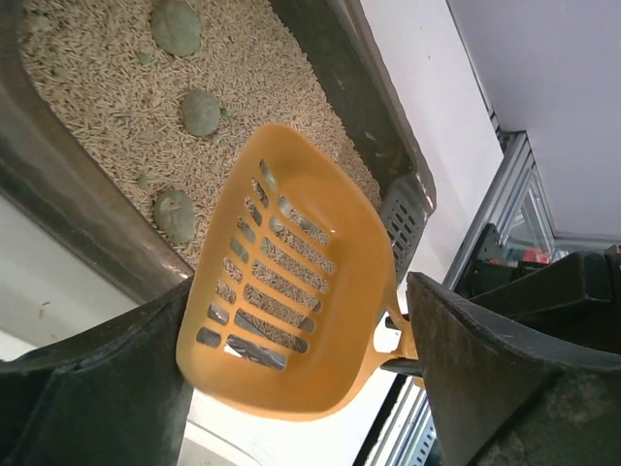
Operator: Distance of pixel column 110, row 397 from the lens? A rough figure will do.
Robot: The estimated depth of pixel column 110, row 397 from the camera is 3 inches.
Operator: In this picture, how far from the camera is pixel column 232, row 160? A rough figure will do.
Robot: From where the picture was taken, pixel column 232, row 160 is about 12 inches away.
Operator: Okay, pixel column 249, row 114 versus pixel column 73, row 363: which one's closer to the camera?
Robot: From the camera's viewpoint, the closer of pixel column 249, row 114 and pixel column 73, row 363 is pixel column 73, row 363.
Operator: In three-dimensional space, how far apart are pixel column 37, row 315 and pixel column 249, row 430? A rough figure will do.
Robot: A straight line from pixel column 37, row 315 to pixel column 249, row 430 would be 8 inches long.
Operator: what is distance of pixel column 37, row 315 to the camera
A rough figure will do.
Robot: The range from the camera to pixel column 37, row 315 is 9 inches.
Operator: How much farther off is pixel column 249, row 430 than pixel column 40, row 364? A rough figure will do.
Robot: In this image, pixel column 249, row 430 is behind pixel column 40, row 364 by roughly 11 inches.
